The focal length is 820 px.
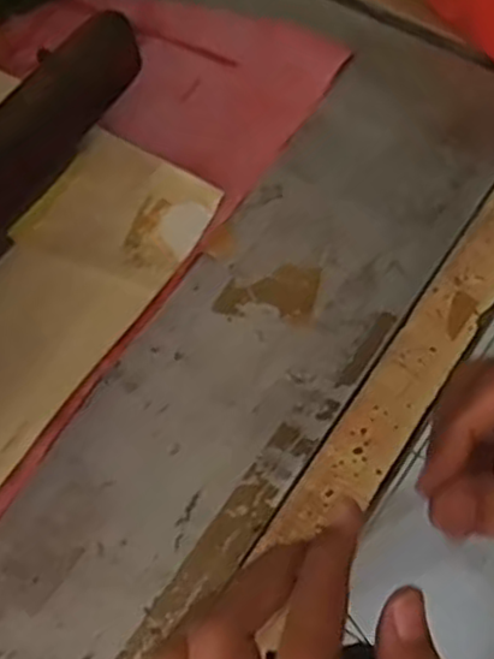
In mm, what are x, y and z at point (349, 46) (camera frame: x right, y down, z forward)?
(62, -165, 506)

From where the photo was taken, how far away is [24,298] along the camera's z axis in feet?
1.433

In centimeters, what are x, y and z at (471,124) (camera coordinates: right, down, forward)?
(12.9, -11.5, 47.6)

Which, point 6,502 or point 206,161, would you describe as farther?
point 206,161

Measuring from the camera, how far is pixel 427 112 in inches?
19.07

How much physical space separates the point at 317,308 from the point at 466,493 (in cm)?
17.1

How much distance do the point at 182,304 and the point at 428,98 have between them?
193 mm

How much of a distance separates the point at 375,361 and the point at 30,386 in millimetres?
170

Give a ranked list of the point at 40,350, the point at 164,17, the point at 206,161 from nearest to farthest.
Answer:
the point at 40,350 < the point at 206,161 < the point at 164,17

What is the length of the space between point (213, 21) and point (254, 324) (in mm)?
214

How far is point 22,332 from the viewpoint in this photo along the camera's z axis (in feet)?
1.399

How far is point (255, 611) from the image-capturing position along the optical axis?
24.0 cm

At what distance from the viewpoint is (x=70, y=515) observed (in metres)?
0.380

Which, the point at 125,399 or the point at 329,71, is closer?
the point at 125,399

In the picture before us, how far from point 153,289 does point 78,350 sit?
0.050 m

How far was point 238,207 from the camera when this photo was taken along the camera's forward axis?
17.97 inches

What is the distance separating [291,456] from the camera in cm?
38.5

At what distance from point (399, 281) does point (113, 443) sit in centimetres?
16.6

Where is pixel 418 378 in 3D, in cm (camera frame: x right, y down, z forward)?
(8.6, 2.5, 40.4)

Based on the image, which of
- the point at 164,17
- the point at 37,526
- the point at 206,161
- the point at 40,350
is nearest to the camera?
the point at 37,526

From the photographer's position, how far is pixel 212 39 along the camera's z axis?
52.1 cm

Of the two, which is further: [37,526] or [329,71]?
[329,71]

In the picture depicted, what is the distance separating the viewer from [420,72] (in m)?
0.497
